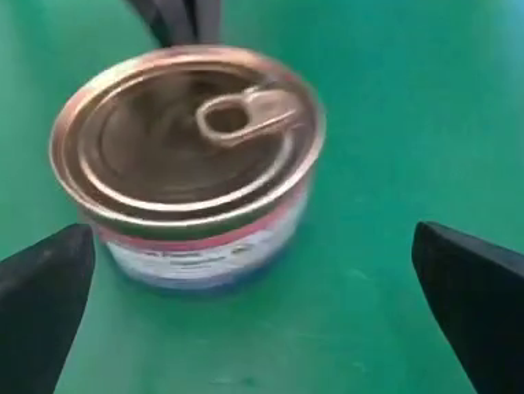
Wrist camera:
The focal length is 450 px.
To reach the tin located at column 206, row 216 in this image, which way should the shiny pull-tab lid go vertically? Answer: down
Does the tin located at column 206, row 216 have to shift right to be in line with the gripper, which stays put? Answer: yes
